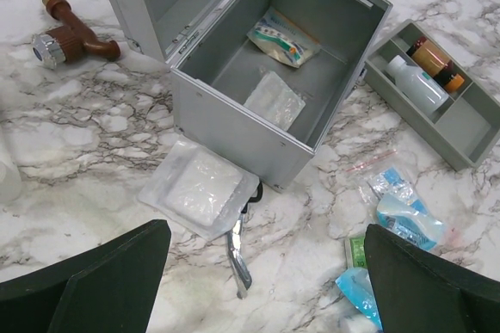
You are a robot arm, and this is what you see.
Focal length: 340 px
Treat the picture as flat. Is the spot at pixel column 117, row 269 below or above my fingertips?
below
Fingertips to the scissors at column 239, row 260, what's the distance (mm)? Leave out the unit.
247
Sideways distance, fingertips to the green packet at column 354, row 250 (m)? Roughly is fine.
0.10 right
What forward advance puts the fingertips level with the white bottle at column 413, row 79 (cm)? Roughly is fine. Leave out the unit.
36
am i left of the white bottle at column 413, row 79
yep
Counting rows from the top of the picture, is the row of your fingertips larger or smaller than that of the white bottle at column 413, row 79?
larger
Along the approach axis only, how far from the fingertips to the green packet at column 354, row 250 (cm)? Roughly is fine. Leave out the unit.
12
